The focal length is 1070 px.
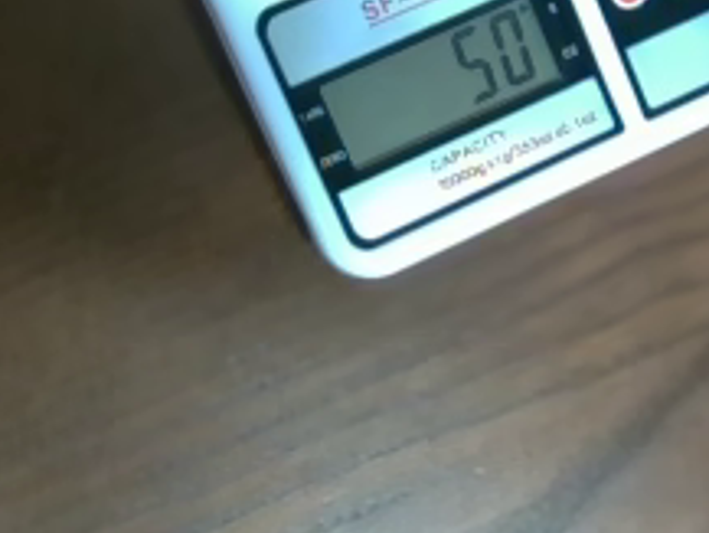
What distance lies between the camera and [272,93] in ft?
0.737

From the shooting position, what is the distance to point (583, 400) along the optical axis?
0.249 metres

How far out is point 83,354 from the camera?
234mm

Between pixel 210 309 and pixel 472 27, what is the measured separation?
8.4 cm

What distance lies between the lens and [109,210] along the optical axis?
23.8 cm

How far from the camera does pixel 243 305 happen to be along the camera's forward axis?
24.0 cm

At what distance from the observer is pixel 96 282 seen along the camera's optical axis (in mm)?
236

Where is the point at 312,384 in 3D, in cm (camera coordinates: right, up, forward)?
(-1.0, -2.7, 24.1)

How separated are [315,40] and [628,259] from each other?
91 mm

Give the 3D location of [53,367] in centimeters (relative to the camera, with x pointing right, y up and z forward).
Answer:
(-6.6, -2.3, 23.3)

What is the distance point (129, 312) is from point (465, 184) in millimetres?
80

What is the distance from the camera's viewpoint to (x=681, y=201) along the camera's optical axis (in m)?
0.257

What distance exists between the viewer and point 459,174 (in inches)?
9.17

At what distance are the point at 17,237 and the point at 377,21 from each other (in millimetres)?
92

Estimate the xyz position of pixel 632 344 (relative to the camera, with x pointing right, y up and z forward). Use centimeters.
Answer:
(6.6, -1.9, 25.2)

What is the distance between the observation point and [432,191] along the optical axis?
23.2 cm

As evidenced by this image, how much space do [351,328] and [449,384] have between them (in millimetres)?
26
